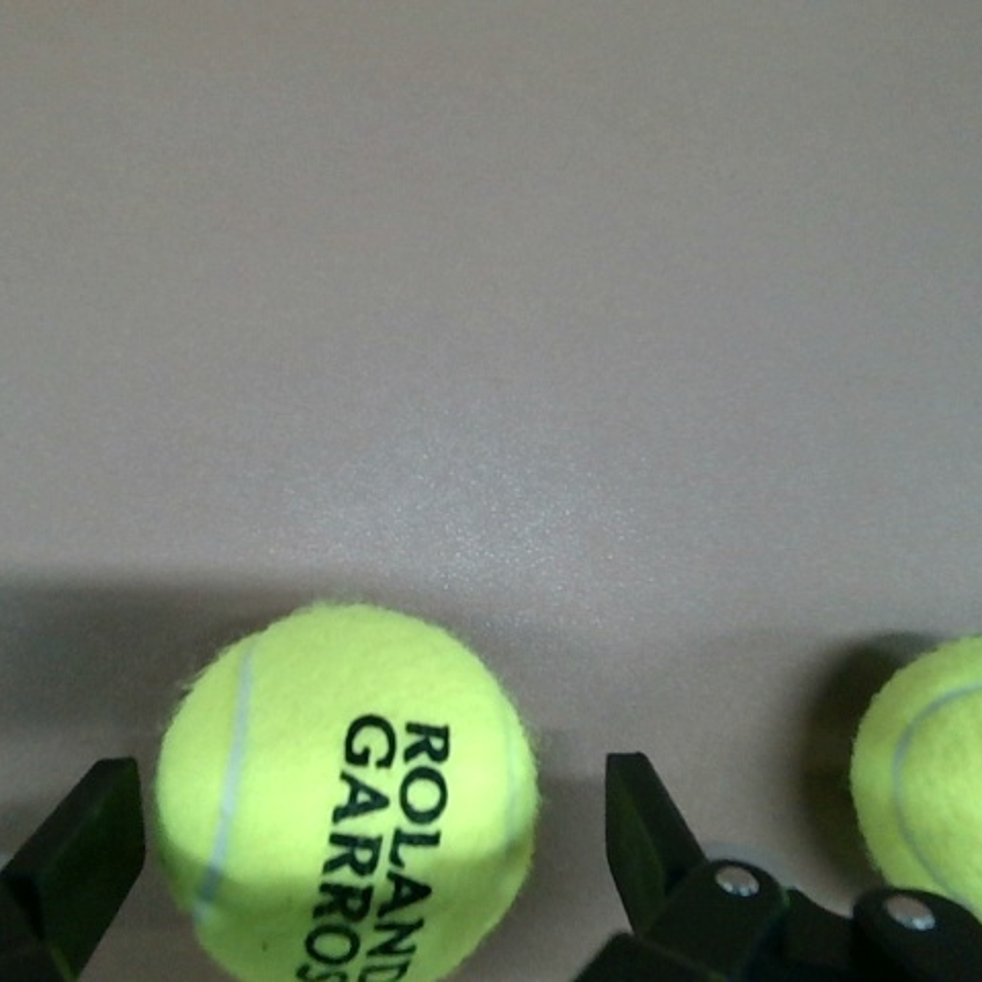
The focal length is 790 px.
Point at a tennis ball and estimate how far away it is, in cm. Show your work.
Position in the image: (348, 776)
Opposite edges: (154, 793), (537, 793)
Apparent size = 537 - 154 = 383 px
Actual size ≈ 6.4 cm
Distance = focal length · actual size / apparent size = 790 · 6.4 / 383 = 13.2 cm
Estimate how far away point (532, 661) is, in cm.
18.4
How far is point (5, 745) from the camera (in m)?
0.167
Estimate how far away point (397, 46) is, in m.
0.200
